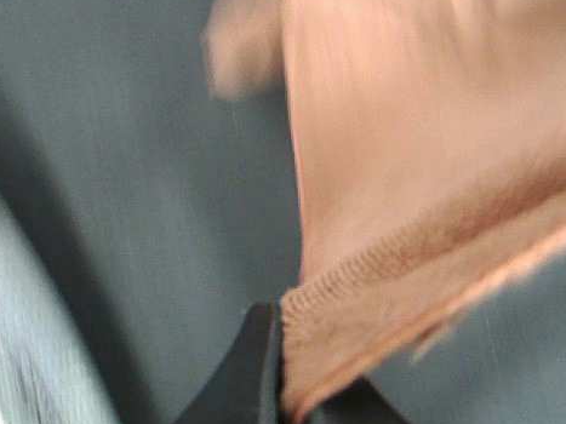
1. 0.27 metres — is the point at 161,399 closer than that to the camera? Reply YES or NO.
NO.
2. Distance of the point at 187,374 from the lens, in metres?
About 0.412 metres.
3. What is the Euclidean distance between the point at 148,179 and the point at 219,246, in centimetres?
About 7.2 centimetres.
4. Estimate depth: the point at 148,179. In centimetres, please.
About 43.3 centimetres.
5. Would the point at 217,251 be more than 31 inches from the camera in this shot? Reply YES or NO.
NO.
